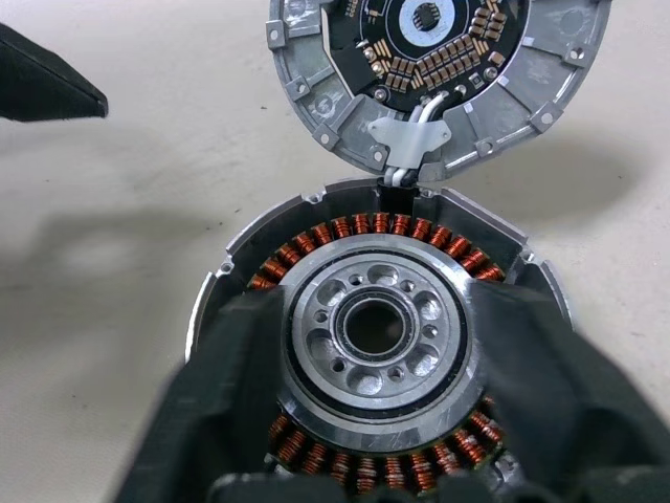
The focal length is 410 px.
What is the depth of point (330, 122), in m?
0.12
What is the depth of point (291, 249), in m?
0.12
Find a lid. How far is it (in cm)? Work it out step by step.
Pixel: (415, 89)
Opposite edges: (286, 92), (574, 92)
Apparent span = 574 - 286 = 288 px
Real span ~ 7.8 cm
Depth = focal length * real span / apparent span = 410 * 7.8 / 288 = 11.1 cm
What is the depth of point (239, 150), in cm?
18.5
